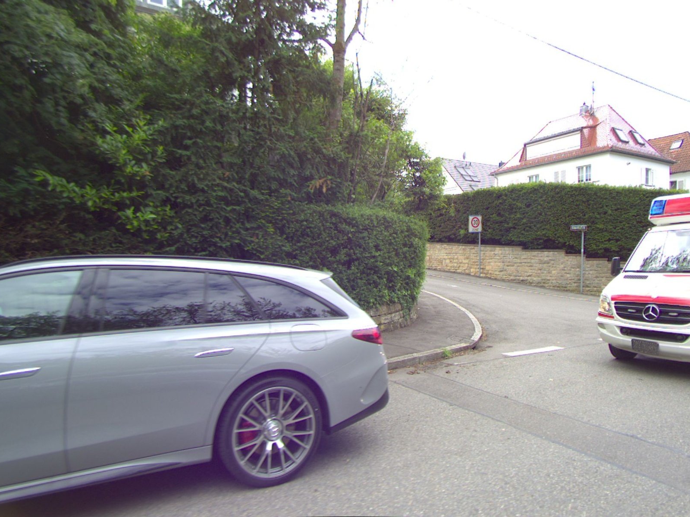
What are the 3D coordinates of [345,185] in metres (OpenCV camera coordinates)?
(0.01, -1.24, 7.44)

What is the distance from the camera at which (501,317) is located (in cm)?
1086

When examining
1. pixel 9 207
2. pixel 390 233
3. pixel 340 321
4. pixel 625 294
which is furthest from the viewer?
pixel 390 233

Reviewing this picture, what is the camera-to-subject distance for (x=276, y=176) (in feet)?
21.5

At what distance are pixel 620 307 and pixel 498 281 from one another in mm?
13905

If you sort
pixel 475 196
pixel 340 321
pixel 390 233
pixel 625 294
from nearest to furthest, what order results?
pixel 340 321
pixel 625 294
pixel 390 233
pixel 475 196

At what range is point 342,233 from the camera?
7.83m

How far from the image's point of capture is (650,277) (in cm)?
631

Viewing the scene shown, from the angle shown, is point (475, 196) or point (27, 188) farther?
point (475, 196)

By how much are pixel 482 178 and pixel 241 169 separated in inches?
2006

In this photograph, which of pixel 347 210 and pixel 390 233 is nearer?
pixel 347 210

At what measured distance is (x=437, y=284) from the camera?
17570mm

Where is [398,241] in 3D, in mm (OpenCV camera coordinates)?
(1130, -343, 8875)

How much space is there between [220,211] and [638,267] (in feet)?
21.2

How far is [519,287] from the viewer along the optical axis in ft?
61.4

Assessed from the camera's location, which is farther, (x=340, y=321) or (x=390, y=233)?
(x=390, y=233)

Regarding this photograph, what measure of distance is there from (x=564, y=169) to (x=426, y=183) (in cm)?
2783

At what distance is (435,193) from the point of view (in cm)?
1040

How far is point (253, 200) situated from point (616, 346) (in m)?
6.18

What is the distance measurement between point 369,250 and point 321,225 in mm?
1236

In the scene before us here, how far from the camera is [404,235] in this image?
915 cm

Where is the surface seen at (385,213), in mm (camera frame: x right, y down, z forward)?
(802, -855, 8395)

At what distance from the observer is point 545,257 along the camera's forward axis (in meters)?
19.4
